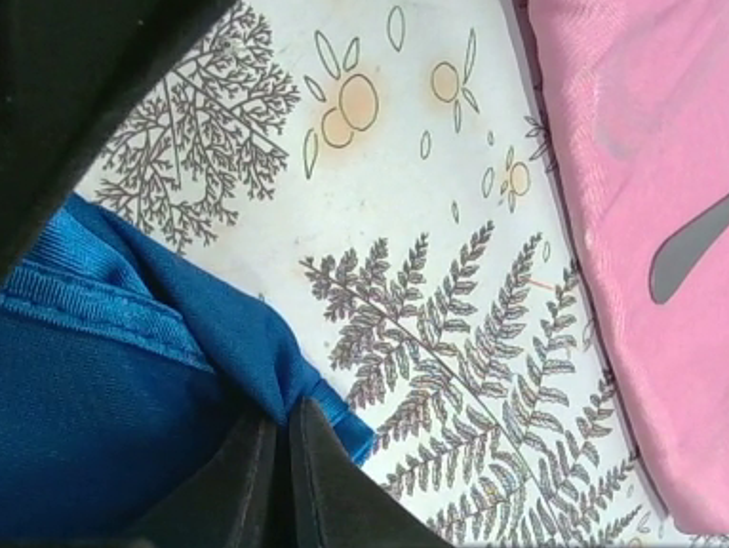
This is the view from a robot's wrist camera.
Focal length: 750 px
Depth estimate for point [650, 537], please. 25.6 cm.
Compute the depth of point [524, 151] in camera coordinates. 18.9 cm.
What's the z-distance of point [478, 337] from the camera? 19.1 cm.
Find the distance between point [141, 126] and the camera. 13.1 cm.
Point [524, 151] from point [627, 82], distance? 3.0 cm.
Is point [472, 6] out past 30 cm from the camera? No.
